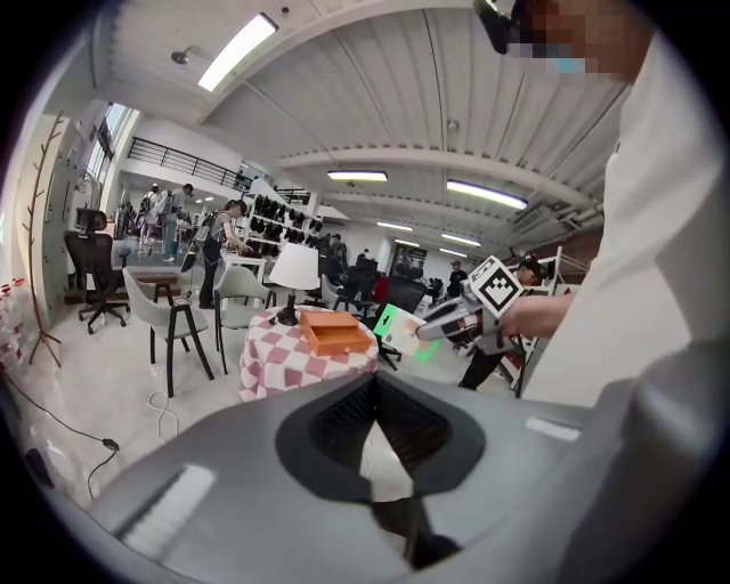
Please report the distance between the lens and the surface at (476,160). ~174.4 centimeters
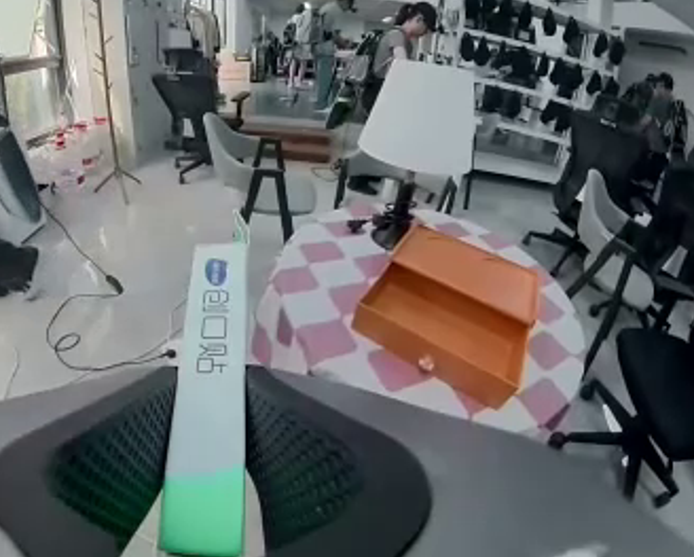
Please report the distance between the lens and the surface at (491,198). ~321.6 centimeters
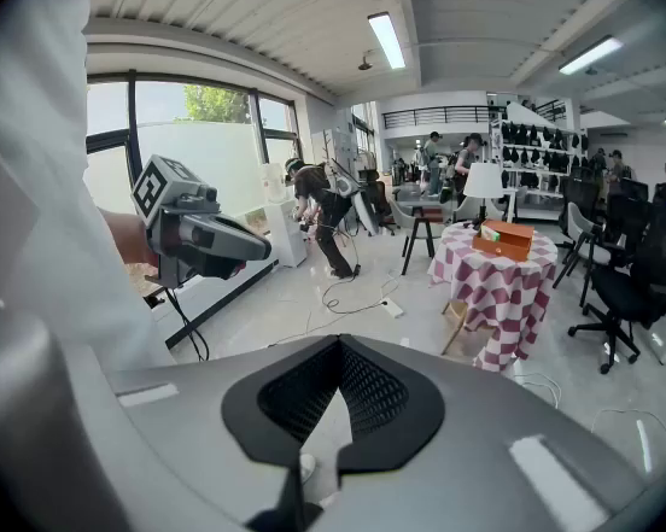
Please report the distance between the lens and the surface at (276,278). ~228.5 centimeters
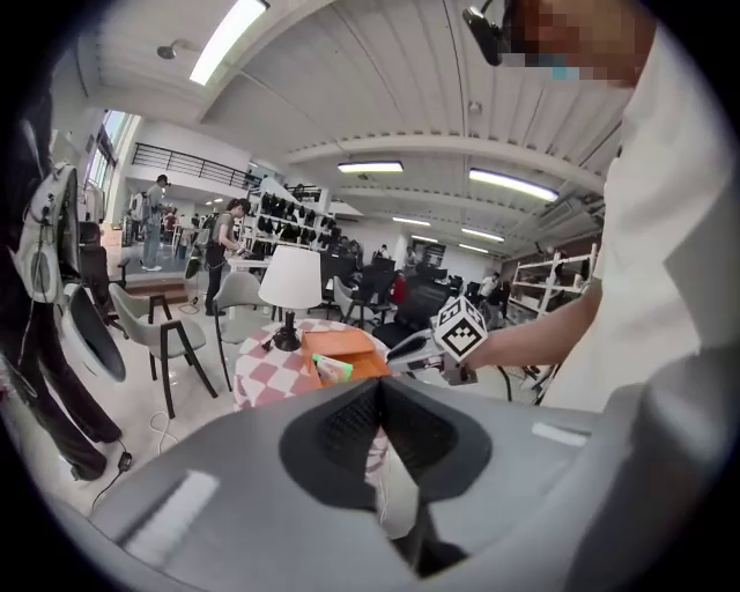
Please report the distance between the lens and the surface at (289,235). ~313.6 centimeters
